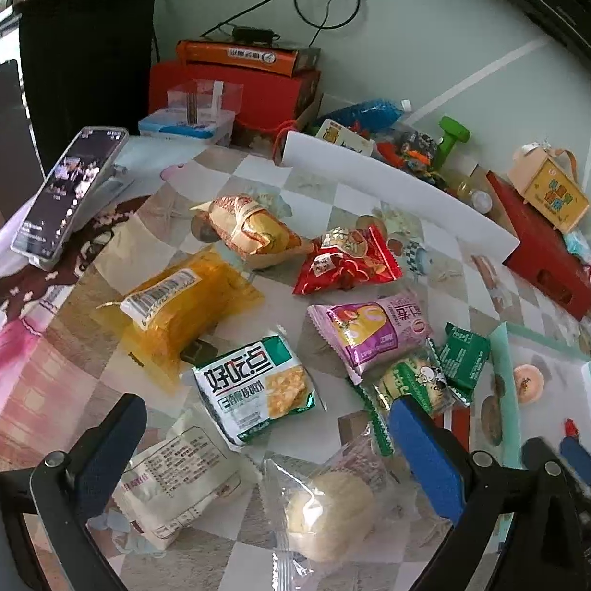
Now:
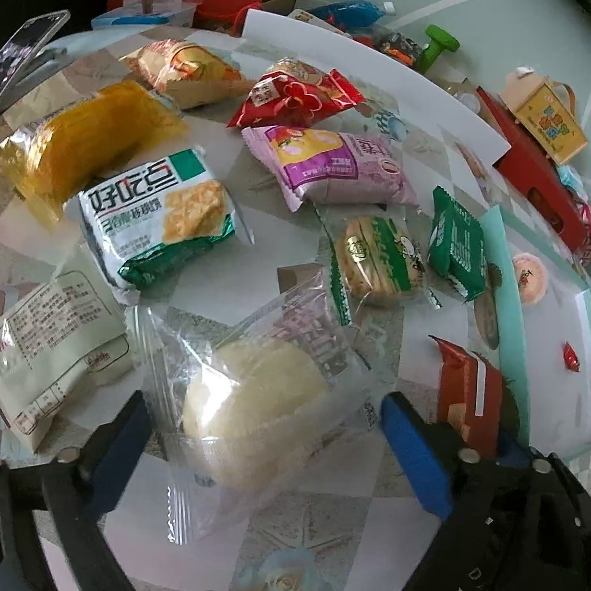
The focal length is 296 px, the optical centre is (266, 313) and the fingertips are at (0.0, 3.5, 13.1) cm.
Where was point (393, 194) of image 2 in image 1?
[420, 346]
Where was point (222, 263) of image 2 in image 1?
[301, 419]
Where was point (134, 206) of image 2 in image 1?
[243, 387]
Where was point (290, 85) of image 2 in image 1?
[344, 261]
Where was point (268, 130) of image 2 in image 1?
[330, 310]
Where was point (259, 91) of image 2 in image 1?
[319, 264]
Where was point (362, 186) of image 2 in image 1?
[400, 350]
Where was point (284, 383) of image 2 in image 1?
[353, 499]
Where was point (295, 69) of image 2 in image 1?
[347, 244]
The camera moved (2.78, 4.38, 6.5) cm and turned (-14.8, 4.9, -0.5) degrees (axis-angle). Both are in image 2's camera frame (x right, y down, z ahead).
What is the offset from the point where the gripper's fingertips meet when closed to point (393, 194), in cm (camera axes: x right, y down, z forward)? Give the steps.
In image 1: (420, 346)
Lens distortion: too large to triangulate
Depth by eye ≈ 15.6 cm
Right of the camera ≈ 7.7 cm
Down from the camera ≈ -7.2 cm
Offset = (right, down, depth) - fingertips = (7.7, -7.2, 15.6) - (0.0, 3.5, 13.1) = (7.7, -10.7, 2.5) cm
Would closing now pinch that exact spot? no
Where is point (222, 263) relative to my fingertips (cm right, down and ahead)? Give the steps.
In image 1: (301, 419)
Lens distortion: too large to triangulate
Depth by eye ≈ 14.1 cm
Right of the camera = (x - centre x) * depth / focal length = (222 - 266) * 14.1 / 296 = -2.1 cm
Down from the camera = (y - centre y) * depth / focal length = (263 - 313) * 14.1 / 296 = -2.4 cm
Offset = (right, down, depth) - fingertips = (-2.1, -2.4, 14.1) - (0.0, 3.5, 13.1) = (-2.1, -5.9, 1.0) cm
Would closing now pinch that exact spot? no
